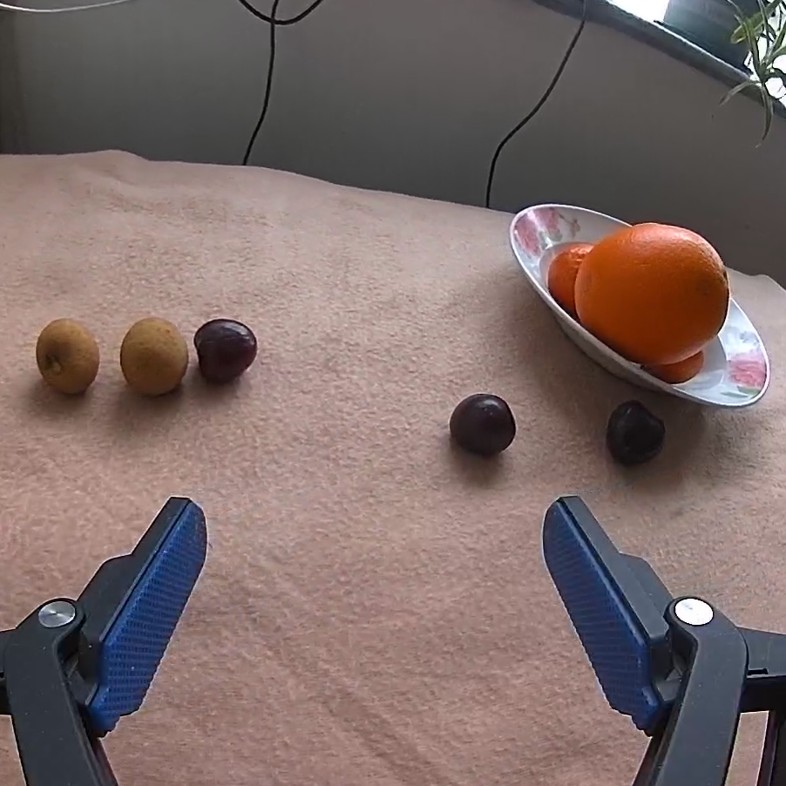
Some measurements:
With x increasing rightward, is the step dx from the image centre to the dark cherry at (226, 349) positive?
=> No.
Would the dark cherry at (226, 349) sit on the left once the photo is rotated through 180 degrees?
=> No.
